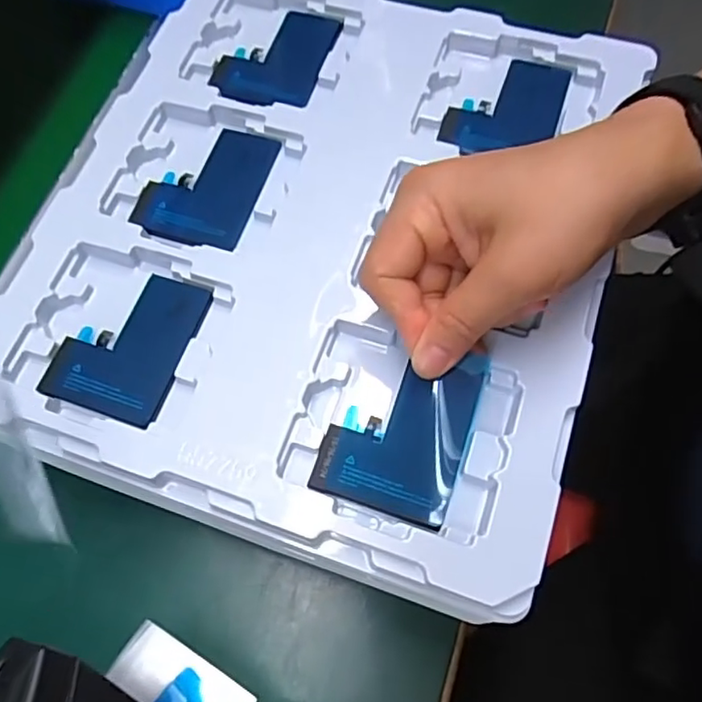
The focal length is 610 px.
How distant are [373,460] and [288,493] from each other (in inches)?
1.57

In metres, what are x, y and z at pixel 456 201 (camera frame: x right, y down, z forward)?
(0.040, -0.057, 0.241)

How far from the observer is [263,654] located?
0.293 meters

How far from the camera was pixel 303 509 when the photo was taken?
9.84 inches

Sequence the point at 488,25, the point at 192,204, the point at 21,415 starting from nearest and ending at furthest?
1. the point at 21,415
2. the point at 192,204
3. the point at 488,25

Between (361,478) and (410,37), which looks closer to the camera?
(361,478)

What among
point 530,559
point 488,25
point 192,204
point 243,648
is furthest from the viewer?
point 488,25

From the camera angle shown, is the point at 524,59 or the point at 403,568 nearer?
the point at 403,568

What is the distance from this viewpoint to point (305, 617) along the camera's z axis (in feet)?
0.984

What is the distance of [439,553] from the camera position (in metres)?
0.243

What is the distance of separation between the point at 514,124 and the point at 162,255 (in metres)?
0.205

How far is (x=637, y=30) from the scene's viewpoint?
1630mm

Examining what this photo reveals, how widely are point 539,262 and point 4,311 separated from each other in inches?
9.62

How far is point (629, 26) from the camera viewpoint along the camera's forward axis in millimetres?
1590

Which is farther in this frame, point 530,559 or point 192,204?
point 192,204

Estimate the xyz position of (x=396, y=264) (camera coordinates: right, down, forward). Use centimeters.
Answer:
(1.8, -3.5, 25.0)

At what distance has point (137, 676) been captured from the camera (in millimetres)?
285

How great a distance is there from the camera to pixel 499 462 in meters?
0.262

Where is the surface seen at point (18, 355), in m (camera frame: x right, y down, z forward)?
(-0.160, 0.002, 0.282)

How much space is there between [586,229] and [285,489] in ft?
0.509

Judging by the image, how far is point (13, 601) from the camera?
325 mm

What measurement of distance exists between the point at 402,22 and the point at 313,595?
332 millimetres

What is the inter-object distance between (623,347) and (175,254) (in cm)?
34.3
